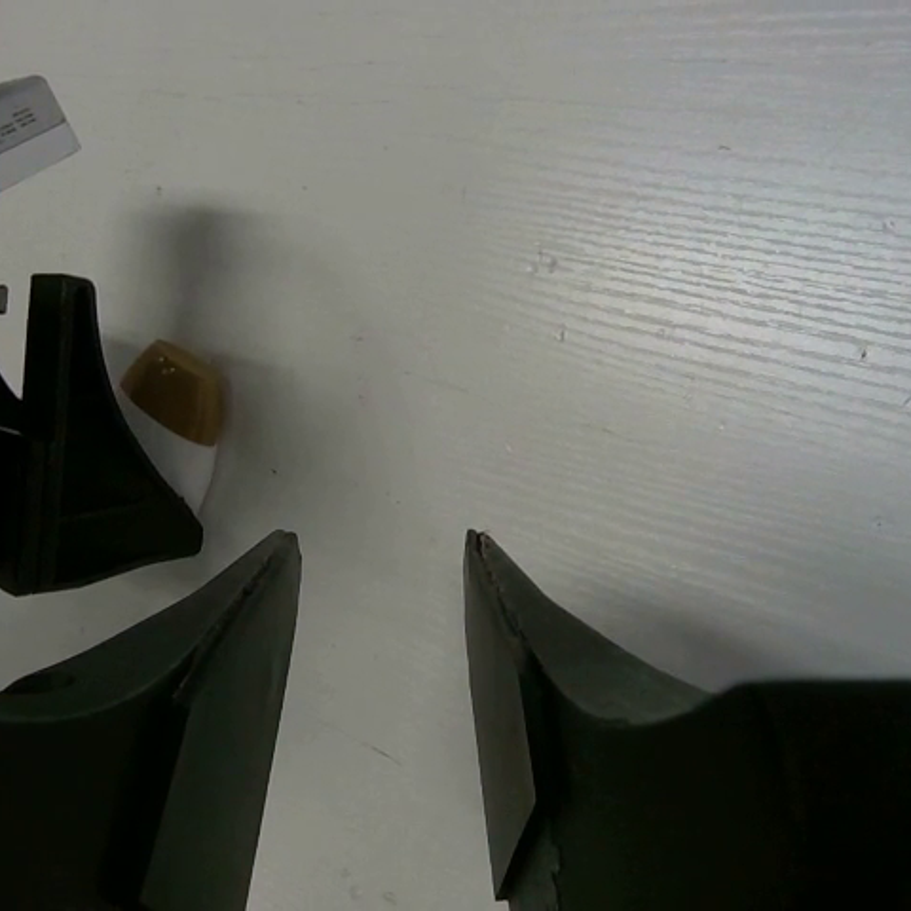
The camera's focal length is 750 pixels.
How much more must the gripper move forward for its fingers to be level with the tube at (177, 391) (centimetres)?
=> 12.7 centimetres
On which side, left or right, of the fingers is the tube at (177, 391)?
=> left
